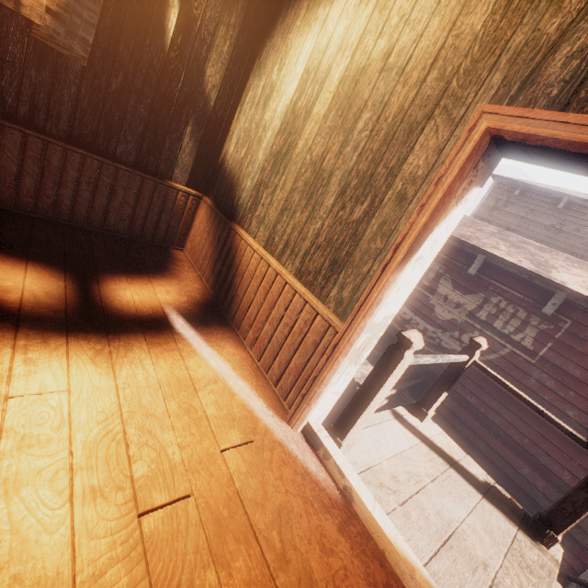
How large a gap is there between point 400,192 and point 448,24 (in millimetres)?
1037

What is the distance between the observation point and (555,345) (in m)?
5.55

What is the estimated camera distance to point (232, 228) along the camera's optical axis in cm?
330

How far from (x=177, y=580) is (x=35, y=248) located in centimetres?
286

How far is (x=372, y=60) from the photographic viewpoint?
2.20 meters

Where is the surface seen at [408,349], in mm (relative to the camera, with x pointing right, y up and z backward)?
(797, -387, -2049)

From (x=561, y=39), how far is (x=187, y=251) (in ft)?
12.9

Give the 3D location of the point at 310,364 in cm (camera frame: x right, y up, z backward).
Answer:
(12, -53, -221)

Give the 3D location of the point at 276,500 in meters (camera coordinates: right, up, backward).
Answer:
(-0.10, -1.16, -1.66)

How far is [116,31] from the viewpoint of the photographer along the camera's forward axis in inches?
109

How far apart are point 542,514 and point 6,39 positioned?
20.4 feet

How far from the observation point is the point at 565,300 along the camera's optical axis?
18.1ft

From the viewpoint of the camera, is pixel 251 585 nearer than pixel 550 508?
Yes

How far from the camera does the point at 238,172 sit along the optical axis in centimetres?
346

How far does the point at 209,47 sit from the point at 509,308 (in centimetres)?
686

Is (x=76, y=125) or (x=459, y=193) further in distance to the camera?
(x=76, y=125)

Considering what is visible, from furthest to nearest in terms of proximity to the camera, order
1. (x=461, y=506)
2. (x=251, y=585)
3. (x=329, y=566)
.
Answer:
(x=461, y=506) > (x=329, y=566) > (x=251, y=585)

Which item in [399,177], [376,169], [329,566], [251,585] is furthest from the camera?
[376,169]

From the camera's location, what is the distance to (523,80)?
148 cm

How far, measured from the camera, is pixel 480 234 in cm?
733

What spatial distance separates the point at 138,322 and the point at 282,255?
1343mm

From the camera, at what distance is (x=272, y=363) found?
2520mm

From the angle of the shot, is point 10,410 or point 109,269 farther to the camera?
point 109,269
